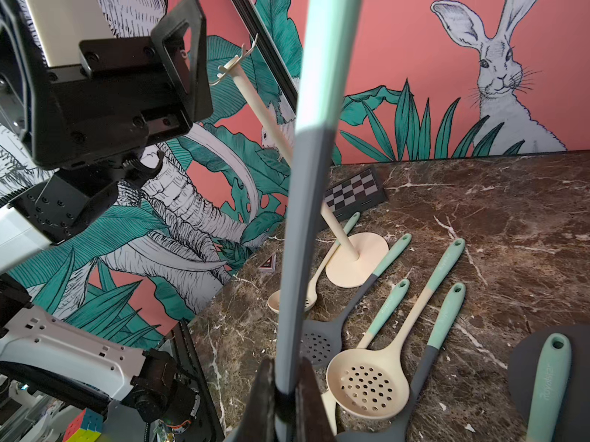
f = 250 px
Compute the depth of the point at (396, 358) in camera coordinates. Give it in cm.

Its depth is about 35.0 cm.

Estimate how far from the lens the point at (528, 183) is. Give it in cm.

It's roughly 44.6 cm from the lens.

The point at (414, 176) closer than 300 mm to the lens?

No.

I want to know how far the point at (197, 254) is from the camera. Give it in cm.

75.2 cm or so.

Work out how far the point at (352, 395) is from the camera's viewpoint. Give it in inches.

12.6 in, roughly.

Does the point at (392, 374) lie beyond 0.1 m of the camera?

Yes.

